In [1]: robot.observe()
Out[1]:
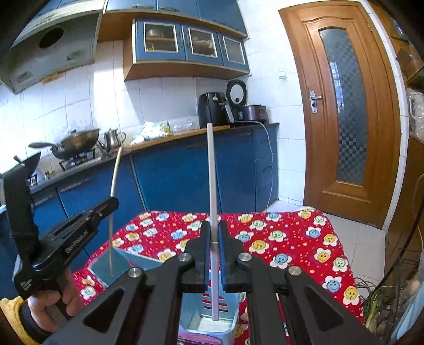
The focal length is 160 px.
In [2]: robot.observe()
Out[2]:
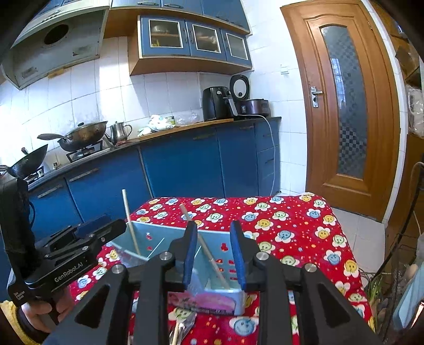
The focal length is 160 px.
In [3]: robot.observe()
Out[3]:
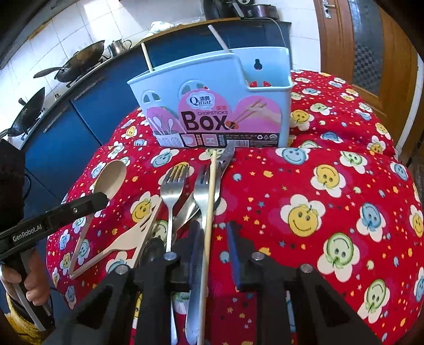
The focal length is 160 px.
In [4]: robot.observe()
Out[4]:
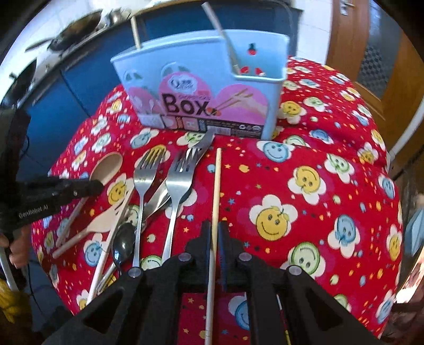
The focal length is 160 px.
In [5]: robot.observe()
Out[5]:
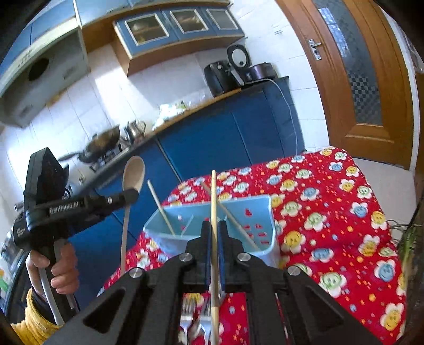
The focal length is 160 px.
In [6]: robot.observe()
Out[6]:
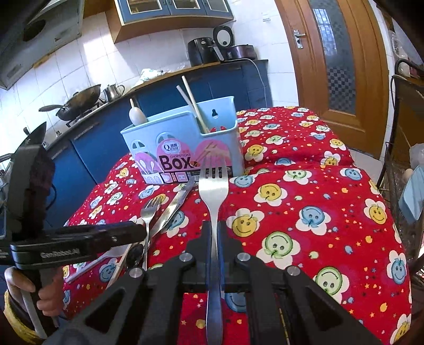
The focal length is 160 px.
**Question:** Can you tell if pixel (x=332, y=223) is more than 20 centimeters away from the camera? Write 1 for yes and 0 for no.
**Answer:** 0

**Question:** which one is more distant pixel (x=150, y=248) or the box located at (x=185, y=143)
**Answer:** the box located at (x=185, y=143)

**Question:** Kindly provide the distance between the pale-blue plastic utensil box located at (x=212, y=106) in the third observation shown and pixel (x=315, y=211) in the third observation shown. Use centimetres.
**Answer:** 14 centimeters

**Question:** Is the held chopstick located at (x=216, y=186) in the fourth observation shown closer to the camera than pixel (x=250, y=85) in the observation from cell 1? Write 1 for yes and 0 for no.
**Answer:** 1

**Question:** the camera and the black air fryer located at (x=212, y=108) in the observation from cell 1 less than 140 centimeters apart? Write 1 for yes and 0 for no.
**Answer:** 1

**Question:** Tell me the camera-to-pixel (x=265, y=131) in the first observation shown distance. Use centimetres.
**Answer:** 123 centimeters

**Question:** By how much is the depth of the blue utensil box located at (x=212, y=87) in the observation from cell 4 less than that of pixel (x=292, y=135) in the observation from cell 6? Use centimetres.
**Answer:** 15 centimeters

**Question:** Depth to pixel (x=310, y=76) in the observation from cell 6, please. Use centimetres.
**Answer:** 94 centimeters

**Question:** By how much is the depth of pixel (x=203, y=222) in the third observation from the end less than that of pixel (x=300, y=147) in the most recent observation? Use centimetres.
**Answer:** 13 centimeters

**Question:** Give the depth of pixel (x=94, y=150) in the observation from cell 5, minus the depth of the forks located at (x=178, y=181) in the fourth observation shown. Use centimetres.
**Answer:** 54 centimeters

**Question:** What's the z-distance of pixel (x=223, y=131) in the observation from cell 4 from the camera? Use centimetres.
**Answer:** 17 centimeters

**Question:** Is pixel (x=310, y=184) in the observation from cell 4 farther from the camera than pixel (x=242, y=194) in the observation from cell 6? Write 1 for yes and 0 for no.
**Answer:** 0

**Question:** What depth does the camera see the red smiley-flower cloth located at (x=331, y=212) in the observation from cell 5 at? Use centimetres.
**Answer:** 22 centimeters

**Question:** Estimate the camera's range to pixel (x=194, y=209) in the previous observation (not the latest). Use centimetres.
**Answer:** 25 centimeters

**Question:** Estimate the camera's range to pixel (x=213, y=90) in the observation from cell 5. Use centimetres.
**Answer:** 115 centimeters

